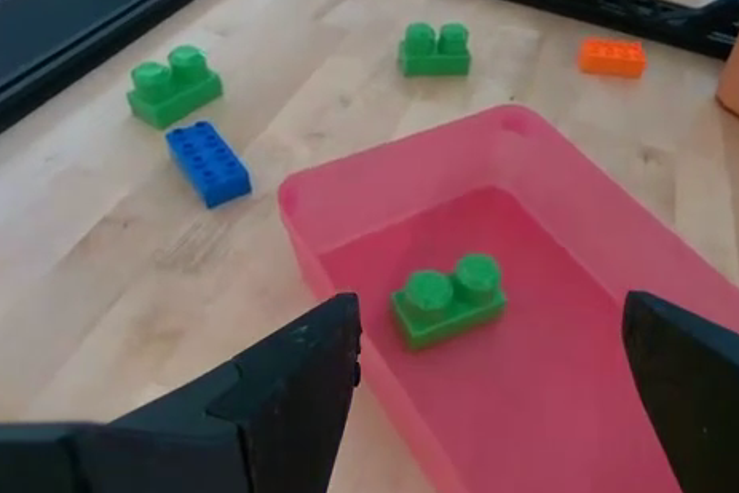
- Suppose the pink tray at pixel <513, 409> gets bumped rightward in the photo. Does that move it toward the centre?
- No
- Suppose the green brick at pixel <434, 55> gets towed away from the green block at pixel <176, 86>. Which side of the green brick at pixel <434, 55> is at the front, right or left?
- Right
- If the green block at pixel <176, 86> were nudged slightly to the right from the camera's view, would the green block at pixel <176, 86> and the green brick at pixel <434, 55> end up closer together or further apart?
- Closer together
